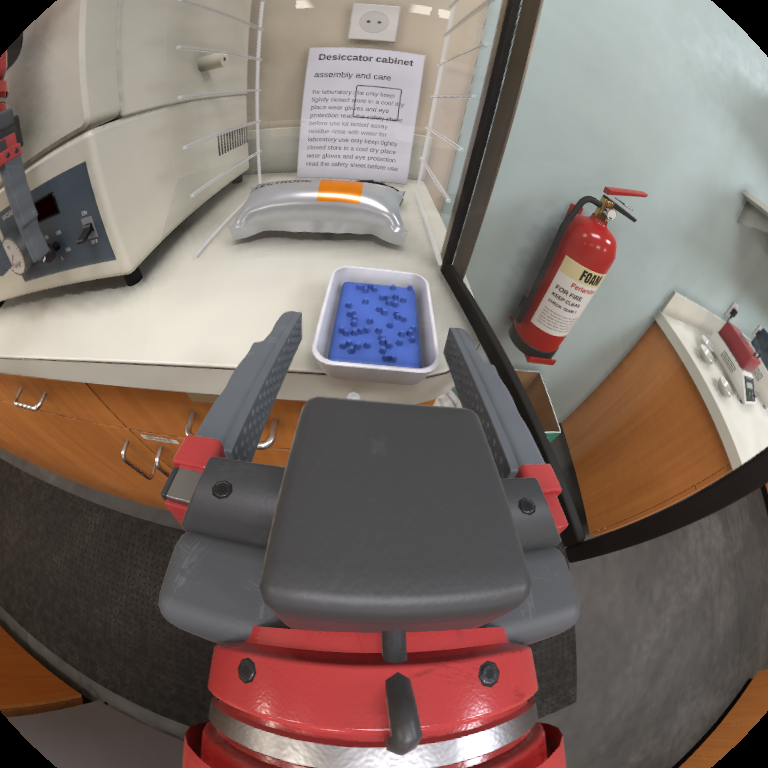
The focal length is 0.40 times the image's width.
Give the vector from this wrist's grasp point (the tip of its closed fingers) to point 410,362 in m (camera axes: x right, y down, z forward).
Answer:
(0.022, 0.015, 0.030)

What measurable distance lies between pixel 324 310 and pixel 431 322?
7.5 cm

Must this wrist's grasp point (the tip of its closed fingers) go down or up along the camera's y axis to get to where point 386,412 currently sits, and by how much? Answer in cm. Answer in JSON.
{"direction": "down", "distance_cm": 3.3}

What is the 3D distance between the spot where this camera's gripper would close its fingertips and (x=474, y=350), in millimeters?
55

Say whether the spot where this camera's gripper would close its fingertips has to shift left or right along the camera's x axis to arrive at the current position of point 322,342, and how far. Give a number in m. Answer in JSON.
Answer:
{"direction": "left", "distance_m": 0.035}

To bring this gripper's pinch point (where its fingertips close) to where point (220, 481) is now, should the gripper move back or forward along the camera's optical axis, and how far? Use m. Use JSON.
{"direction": "back", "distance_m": 0.110}

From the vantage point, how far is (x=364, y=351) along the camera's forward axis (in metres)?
0.20

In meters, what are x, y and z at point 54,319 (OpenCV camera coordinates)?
(-0.392, -0.077, 0.201)

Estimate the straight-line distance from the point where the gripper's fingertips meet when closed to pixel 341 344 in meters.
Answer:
0.04

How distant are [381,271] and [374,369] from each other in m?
0.11

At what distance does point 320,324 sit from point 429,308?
0.08 m

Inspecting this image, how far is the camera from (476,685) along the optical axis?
0.077ft

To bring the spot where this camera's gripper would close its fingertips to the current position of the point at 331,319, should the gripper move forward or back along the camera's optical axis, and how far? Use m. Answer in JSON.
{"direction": "forward", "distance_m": 0.055}

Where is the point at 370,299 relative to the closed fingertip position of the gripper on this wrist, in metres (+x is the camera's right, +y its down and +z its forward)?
(-0.005, -0.037, 0.064)

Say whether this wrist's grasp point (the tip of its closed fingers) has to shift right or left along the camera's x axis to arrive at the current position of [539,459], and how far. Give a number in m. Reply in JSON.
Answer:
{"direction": "right", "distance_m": 0.055}

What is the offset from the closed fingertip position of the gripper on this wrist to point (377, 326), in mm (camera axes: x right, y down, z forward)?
(0, -12, 46)

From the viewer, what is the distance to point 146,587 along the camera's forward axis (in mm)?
770

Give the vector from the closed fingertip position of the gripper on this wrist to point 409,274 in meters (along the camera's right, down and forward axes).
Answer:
(0.027, -0.064, 0.079)

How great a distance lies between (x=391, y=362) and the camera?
194 mm

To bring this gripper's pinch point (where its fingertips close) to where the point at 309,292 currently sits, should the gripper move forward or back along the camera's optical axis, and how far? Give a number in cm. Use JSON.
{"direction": "forward", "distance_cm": 8.7}
